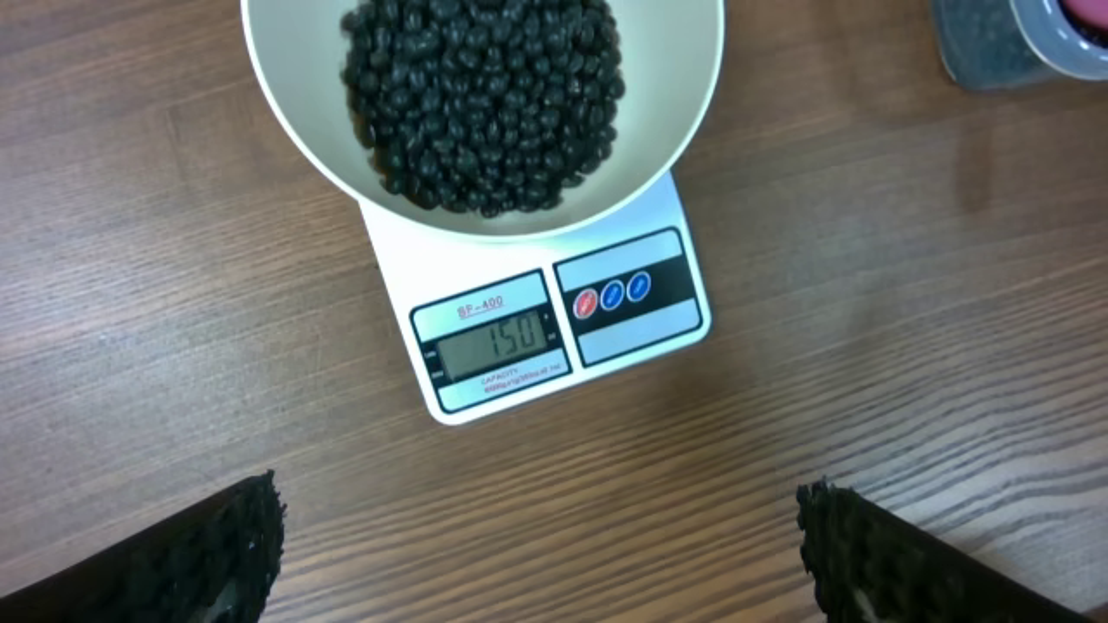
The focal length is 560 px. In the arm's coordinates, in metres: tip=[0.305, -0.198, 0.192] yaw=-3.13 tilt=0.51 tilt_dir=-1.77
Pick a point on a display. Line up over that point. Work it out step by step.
Display: at (494, 345)
Where the gripper would land: (510, 394)
Error right in the image ≈ -0.009 m
Error up in the image ≈ 0.025 m
Image right, in the arm's axes = (cos(yaw), sin(yaw)) = (cos(-3.13), sin(-3.13)) = (-1.000, -0.012)
Image up, in the arm's axes = (-sin(yaw), cos(yaw)) = (0.012, -1.000)
Move = error right × image right + error up × image up = -0.009 × (-1.000, -0.012) + 0.025 × (0.012, -1.000) = (0.009, -0.025) m
Goal = tip + move = (0.305, -0.198) + (0.009, -0.025) = (0.314, -0.223) m
Distance to move = √(0.009² + (-0.025)²) = 0.027 m
Already lined up (within 0.02 m)? 0.027 ≥ 0.02, so no
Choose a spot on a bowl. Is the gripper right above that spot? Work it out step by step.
Bowl: at (670, 32)
Where the gripper would land: (510, 394)
Error right in the image ≈ 0.063 m
Error up in the image ≈ 0.157 m
Image right, in the arm's axes = (cos(yaw), sin(yaw)) = (cos(-3.13), sin(-3.13)) = (-1.000, -0.012)
Image up, in the arm's axes = (-sin(yaw), cos(yaw)) = (0.012, -1.000)
Move = error right × image right + error up × image up = 0.063 × (-1.000, -0.012) + 0.157 × (0.012, -1.000) = (-0.061, -0.158) m
Goal = tip + move = (0.305, -0.198) + (-0.061, -0.158) = (0.244, -0.356) m
Distance to move = √((-0.061)² + (-0.158)²) = 0.169 m
Lined up (within 0.02 m)? 0.169 ≥ 0.02, so no
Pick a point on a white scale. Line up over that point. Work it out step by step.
White scale: at (528, 317)
Where the gripper would land: (510, 394)
Error right in the image ≈ 0.008 m
Error up in the image ≈ 0.039 m
Image right, in the arm's axes = (cos(yaw), sin(yaw)) = (cos(-3.13), sin(-3.13)) = (-1.000, -0.012)
Image up, in the arm's axes = (-sin(yaw), cos(yaw)) = (0.012, -1.000)
Move = error right × image right + error up × image up = 0.008 × (-1.000, -0.012) + 0.039 × (0.012, -1.000) = (-0.008, -0.039) m
Goal = tip + move = (0.305, -0.198) + (-0.008, -0.039) = (0.297, -0.237) m
Distance to move = √((-0.008)² + (-0.039)²) = 0.040 m
Already lined up (within 0.02 m)? 0.040 ≥ 0.02, so no
